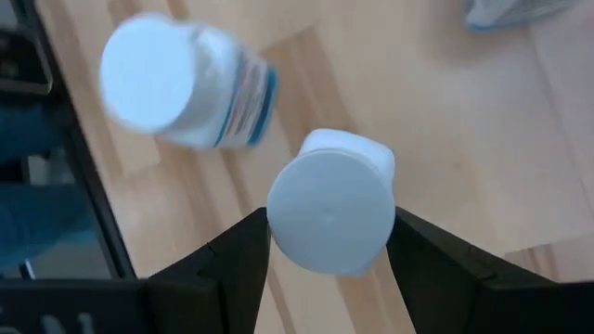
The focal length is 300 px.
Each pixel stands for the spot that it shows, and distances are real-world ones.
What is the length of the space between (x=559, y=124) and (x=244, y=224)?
0.520ft

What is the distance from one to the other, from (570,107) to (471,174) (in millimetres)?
54

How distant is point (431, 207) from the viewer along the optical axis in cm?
16.4

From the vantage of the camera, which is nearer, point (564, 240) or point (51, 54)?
point (564, 240)

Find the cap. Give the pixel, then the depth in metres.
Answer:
[277, 231], 0.093 metres

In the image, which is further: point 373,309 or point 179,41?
point 373,309

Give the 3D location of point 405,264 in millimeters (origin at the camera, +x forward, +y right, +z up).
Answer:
(90, 31, -28)

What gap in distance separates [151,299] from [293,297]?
16.7 centimetres

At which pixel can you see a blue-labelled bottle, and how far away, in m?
[176, 83], 0.101 m

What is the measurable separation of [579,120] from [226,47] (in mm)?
167

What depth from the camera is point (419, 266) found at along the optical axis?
3.21 inches

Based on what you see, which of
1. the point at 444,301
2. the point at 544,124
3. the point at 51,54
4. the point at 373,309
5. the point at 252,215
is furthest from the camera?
the point at 51,54

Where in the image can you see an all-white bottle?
(330, 213)

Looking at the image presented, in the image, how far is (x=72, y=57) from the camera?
212 millimetres

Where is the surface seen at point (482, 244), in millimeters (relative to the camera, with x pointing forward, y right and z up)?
(160, 96, -40)

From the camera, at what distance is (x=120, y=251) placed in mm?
219

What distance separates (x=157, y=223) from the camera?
20.8 cm

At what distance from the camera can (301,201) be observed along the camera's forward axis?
0.090 meters

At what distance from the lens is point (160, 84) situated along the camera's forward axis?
0.102 metres

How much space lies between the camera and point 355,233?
0.089 m
